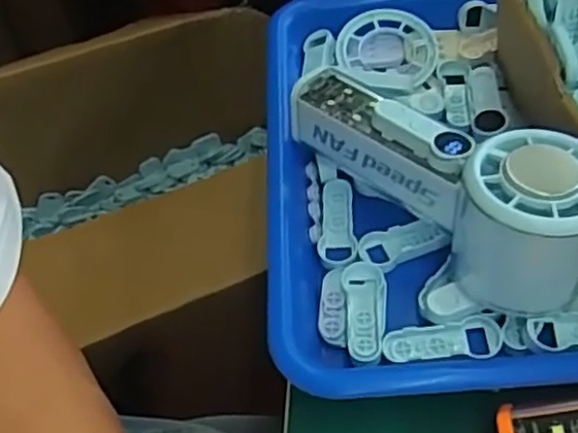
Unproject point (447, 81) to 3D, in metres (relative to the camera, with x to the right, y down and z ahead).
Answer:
(0.089, -0.076, 0.405)

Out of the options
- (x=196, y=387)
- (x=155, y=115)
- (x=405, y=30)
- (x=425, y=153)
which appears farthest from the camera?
(x=155, y=115)

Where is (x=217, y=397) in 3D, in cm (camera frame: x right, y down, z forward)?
(-5.1, 12.8, 50.8)

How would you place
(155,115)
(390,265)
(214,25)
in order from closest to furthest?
(390,265) < (214,25) < (155,115)

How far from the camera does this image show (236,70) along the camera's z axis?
0.84m

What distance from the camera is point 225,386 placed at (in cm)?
50.9

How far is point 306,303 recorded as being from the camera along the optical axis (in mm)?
332

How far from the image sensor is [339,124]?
1.084ft

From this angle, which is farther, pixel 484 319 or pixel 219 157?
pixel 219 157

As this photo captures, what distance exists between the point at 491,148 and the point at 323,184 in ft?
0.34

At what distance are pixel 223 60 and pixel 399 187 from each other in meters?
0.54

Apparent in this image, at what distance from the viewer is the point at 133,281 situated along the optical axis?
2.610ft

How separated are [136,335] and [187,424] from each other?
78mm

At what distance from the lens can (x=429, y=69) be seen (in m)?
0.40

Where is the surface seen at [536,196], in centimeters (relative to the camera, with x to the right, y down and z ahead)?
(9.1, -0.7, 26.4)

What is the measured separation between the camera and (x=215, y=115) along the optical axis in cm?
90.3

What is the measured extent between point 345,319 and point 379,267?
30 mm

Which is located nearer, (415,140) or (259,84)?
(415,140)

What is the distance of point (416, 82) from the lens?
1.308 feet

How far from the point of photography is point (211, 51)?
0.81 meters

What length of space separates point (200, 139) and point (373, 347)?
65.2 cm

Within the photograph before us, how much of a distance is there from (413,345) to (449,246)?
0.05 metres

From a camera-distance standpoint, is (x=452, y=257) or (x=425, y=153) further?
(x=452, y=257)
